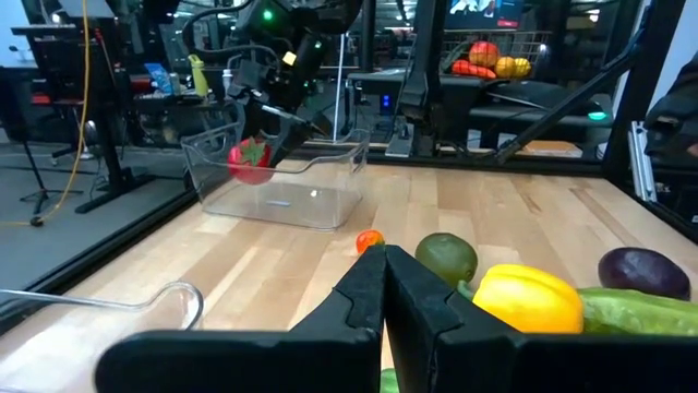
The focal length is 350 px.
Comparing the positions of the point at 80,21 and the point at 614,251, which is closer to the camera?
the point at 614,251

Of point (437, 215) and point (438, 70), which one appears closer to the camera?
point (437, 215)

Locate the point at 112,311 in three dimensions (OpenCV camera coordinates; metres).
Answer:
(-0.233, 0.108, 0.340)

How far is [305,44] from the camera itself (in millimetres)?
502

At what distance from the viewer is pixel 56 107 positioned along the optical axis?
2.193 metres

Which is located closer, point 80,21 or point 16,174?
point 80,21

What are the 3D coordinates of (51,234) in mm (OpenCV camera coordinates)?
(-1978, 222, 2300)

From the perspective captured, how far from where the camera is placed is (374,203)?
22.61 inches

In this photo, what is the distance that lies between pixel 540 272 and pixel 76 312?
0.426 metres

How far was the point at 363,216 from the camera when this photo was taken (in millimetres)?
532

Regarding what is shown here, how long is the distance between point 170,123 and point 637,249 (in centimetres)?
361.1

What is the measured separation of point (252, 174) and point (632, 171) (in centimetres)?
67.9

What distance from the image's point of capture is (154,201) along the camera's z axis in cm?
277.4

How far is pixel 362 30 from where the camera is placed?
1.157m

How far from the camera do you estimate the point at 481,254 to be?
437 millimetres

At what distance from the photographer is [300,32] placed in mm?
506

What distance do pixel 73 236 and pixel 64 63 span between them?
1064mm

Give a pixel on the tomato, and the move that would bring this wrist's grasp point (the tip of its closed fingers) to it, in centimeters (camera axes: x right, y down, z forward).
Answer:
(250, 161), offset (-15.5, -7.5, 39.2)
